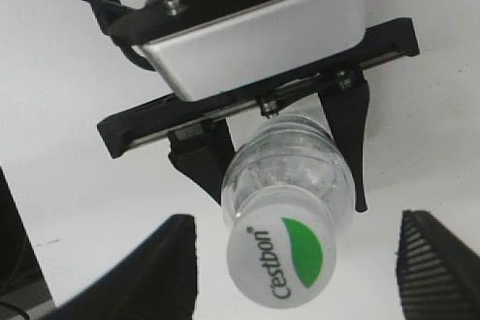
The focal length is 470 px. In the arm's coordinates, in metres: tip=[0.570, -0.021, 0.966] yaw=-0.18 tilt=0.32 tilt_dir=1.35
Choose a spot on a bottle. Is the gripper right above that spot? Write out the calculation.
Bottle: at (271, 239)
Spot straight below the gripper: (298, 230)
Error right in the picture ~ -0.008 m
Error up in the picture ~ -0.001 m
Picture right, in the arm's axes = (cos(yaw), sin(yaw)) = (cos(-0.18), sin(-0.18)) = (0.984, -0.179)
Picture up, in the arm's axes = (-sin(yaw), cos(yaw)) = (0.179, 0.984)
Move = error right * picture right + error up * picture up = -0.008 * (0.984, -0.179) + (-0.001) * (0.179, 0.984) = (-0.008, 0.000) m
Target = tip + move = (0.570, -0.021) + (-0.008, 0.000) = (0.562, -0.021) m
Length of the move = sqrt((-0.008)**2 + 0.000**2) = 0.008 m
Lined up (within 0.02 m)? 0.008 < 0.02, so yes
